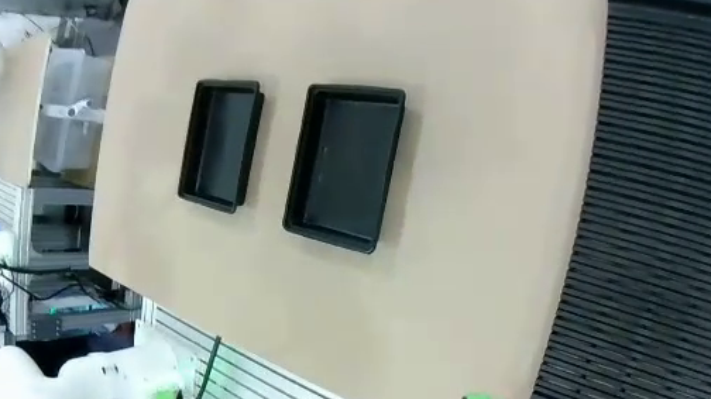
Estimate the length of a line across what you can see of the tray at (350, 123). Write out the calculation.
Real size ≈ 19.1 cm
Edges: (328, 242), (359, 86)
Apparent size = √((359 − 328)² + (242 − 86)²) = 159 px
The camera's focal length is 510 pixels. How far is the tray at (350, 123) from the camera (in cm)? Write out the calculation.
Depth = focal length × real size ÷ apparent size = 510 × 19.1 ÷ 159 = 61.3 cm
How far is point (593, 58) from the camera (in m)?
0.424
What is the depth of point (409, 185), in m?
0.566
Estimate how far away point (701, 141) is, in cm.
34.7
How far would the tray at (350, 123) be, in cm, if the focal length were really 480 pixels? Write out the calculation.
Depth = focal length × real size ÷ apparent size = 480 × 19.1 ÷ 159 = 57.7 cm
